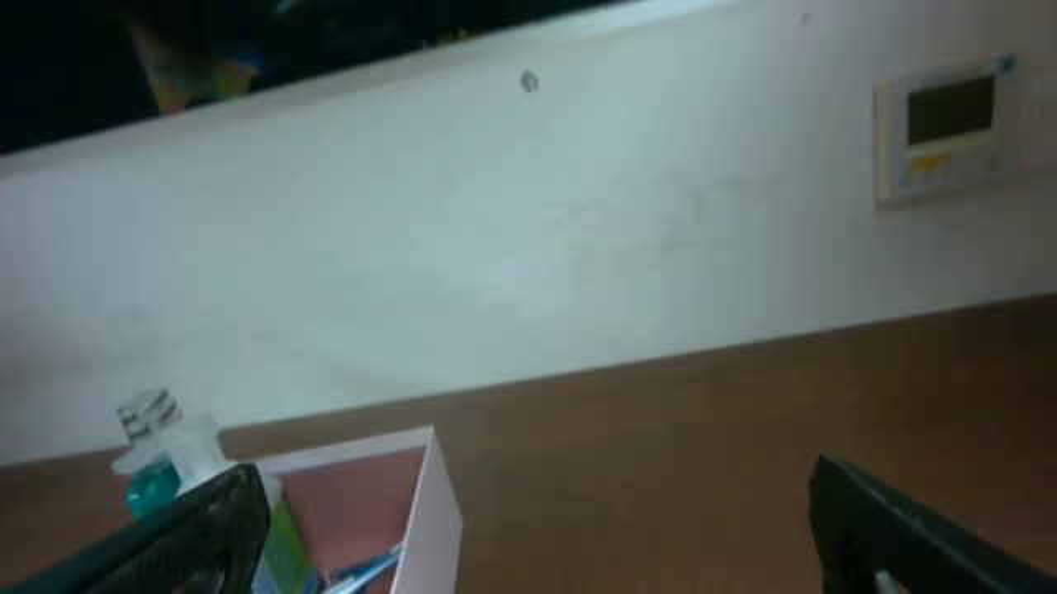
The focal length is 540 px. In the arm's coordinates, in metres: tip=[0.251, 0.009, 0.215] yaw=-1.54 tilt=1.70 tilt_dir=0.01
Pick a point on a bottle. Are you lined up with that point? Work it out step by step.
Bottle: pixel (177, 452)
Where the gripper would land if lowered vertically: below the picture
Gap right in the picture ≈ -0.225 m
Gap up in the picture ≈ 0.188 m
Picture right, in the arm's axes = (cos(yaw), sin(yaw)) = (cos(-1.54), sin(-1.54)) = (0.031, -1.000)
Picture up, in the arm's axes = (-sin(yaw), cos(yaw)) = (1.000, 0.031)
Move = gap right × picture right + gap up × picture up = -0.225 × (0.031, -1.000) + 0.188 × (1.000, 0.031) = (0.181, 0.231) m
New position = tip + move = (0.251, 0.009) + (0.181, 0.231) = (0.432, 0.240) m
Length of the move = √(0.181² + 0.231²) = 0.293 m
Lined up (within 0.02 m)? 0.293 ≥ 0.02, so no
